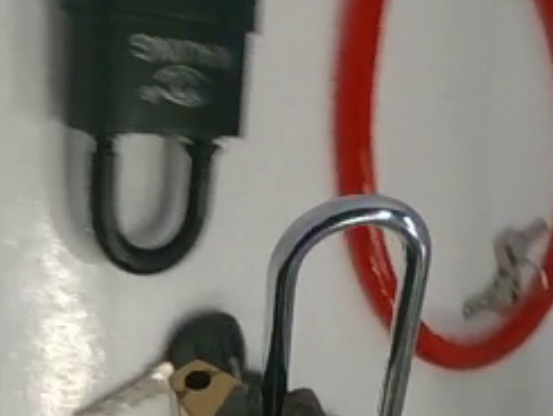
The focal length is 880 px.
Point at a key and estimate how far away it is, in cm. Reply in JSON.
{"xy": [211, 338], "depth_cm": 28.2}
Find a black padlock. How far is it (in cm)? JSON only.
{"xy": [161, 21], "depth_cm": 23.1}
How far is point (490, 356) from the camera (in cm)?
39.0
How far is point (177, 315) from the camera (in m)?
0.28
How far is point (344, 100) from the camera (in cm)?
31.2
